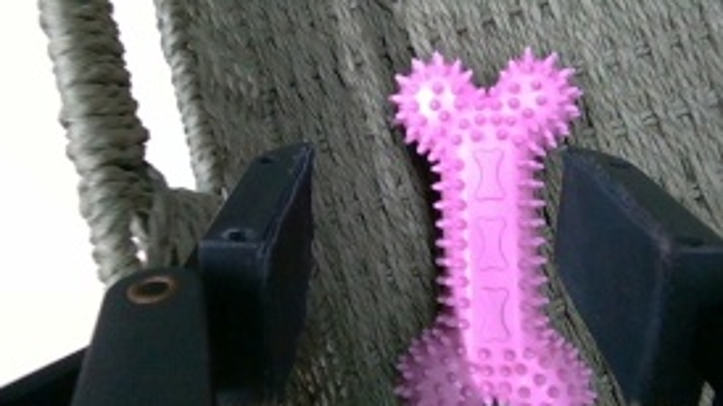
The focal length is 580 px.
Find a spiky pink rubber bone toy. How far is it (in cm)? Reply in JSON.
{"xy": [489, 246], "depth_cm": 16.7}
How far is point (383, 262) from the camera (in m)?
0.20
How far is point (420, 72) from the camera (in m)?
0.18
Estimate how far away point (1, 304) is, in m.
0.23
